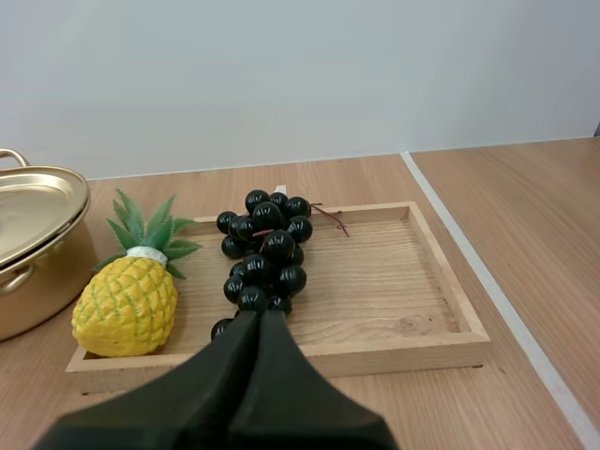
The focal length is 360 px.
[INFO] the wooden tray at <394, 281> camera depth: 11 inches
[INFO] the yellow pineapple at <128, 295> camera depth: 9 inches
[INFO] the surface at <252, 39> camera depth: 15 inches
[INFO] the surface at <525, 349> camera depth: 9 inches
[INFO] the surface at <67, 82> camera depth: 16 inches
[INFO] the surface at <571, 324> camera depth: 10 inches
